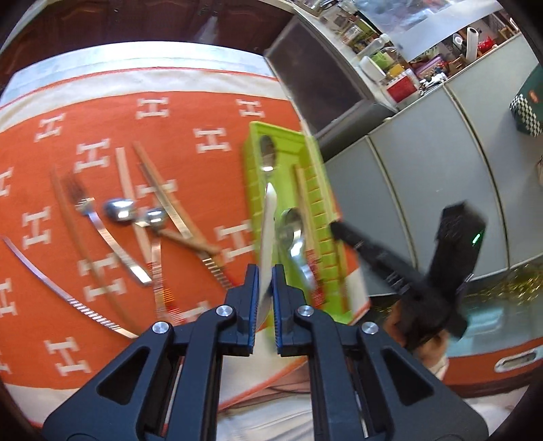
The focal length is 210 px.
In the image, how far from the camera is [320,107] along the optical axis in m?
0.706

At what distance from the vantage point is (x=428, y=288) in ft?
0.380

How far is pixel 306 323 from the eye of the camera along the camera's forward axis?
71mm

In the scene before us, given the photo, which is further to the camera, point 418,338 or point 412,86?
point 412,86

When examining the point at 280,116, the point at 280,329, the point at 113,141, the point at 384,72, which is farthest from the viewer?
the point at 384,72

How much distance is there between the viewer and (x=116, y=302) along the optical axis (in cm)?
16.2

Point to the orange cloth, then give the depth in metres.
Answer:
(190, 111), 0.280 metres

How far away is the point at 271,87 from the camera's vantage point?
40.2 cm

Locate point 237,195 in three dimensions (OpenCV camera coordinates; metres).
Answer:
(-0.038, -0.023, 0.278)

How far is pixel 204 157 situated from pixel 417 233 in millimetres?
622

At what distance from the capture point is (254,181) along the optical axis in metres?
0.265

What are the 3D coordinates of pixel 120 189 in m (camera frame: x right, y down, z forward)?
(-0.170, -0.027, 0.200)

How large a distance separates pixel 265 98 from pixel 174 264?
34.6 cm

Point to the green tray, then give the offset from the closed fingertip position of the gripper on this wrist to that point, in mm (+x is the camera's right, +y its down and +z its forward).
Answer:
(253, 190), offset (-17, -63, 138)

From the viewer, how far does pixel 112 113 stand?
0.212 m

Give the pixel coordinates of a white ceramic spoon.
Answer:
(268, 233)

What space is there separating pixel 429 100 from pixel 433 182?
24.5cm

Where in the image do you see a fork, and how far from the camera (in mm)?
[110,238], 179 mm

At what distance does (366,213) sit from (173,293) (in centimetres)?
64.8

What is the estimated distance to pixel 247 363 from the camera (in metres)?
0.207

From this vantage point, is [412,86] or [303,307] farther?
[412,86]

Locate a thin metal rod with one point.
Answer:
(51, 284)
